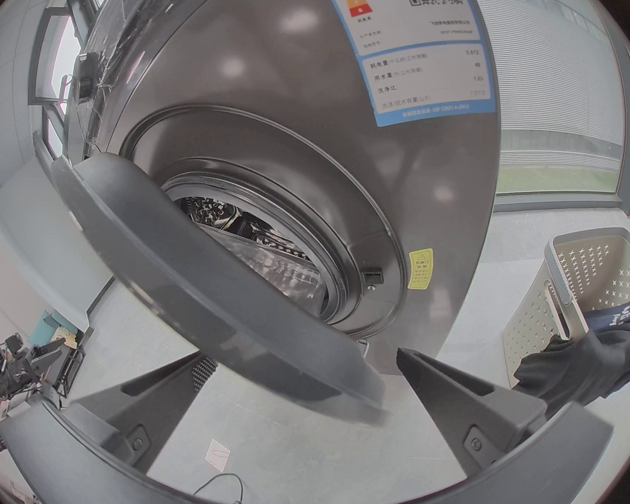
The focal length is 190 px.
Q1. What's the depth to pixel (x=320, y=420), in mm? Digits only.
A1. 445

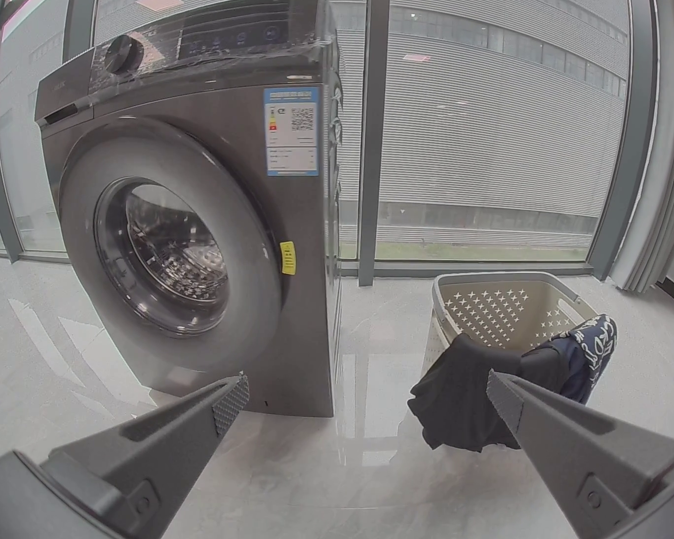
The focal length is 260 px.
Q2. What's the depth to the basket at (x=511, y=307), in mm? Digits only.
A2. 616

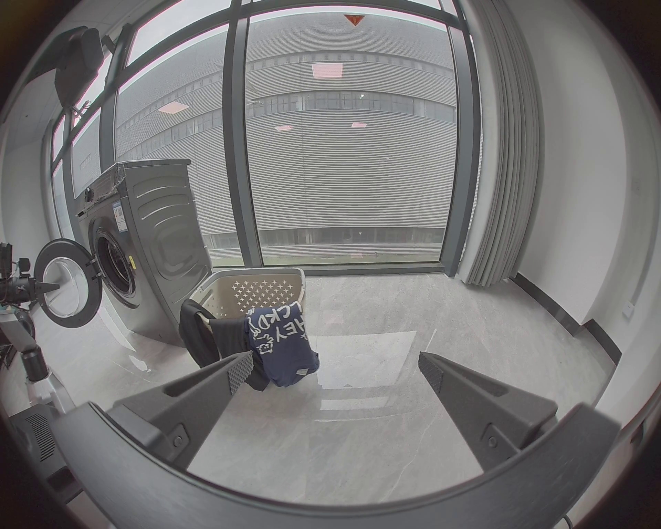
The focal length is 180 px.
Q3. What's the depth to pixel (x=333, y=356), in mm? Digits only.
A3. 697

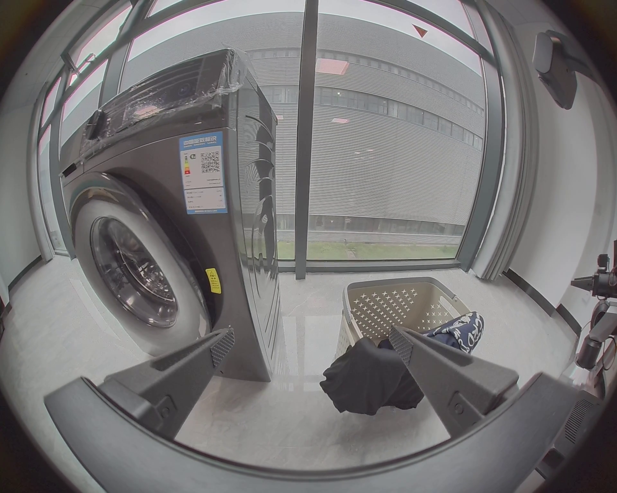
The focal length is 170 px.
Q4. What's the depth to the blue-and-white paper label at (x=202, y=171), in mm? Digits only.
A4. 189

